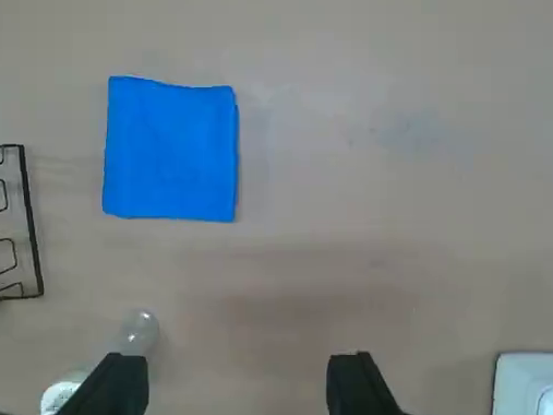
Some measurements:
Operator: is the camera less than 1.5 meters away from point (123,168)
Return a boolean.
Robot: true
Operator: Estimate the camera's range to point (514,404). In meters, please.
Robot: approximately 0.573 meters
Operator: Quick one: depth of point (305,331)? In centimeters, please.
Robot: approximately 62.6 centimeters
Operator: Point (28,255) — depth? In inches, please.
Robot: approximately 24.3 inches
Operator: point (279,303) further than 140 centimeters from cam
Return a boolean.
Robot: false
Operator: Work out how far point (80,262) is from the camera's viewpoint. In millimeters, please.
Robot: approximately 618 millimeters
